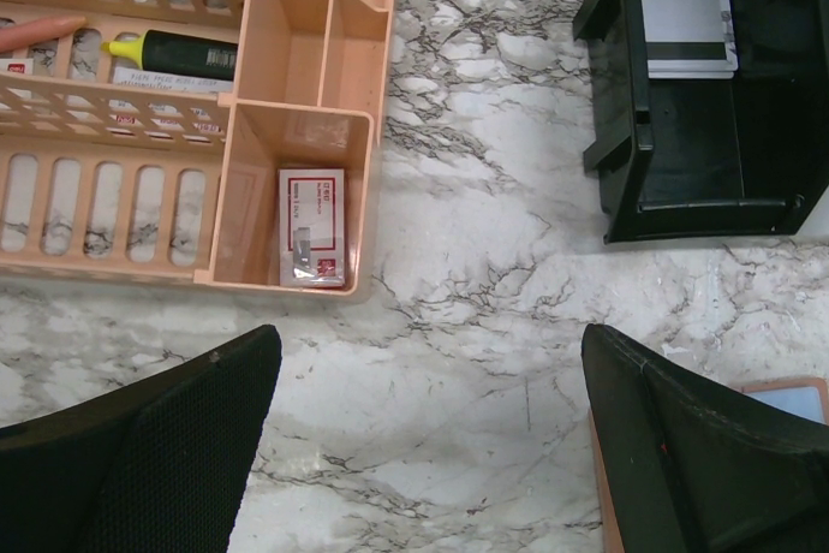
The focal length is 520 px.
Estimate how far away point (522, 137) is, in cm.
33.6
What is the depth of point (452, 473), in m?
0.311
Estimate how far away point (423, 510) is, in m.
0.307
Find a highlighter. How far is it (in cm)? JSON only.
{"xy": [170, 53], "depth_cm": 29.8}
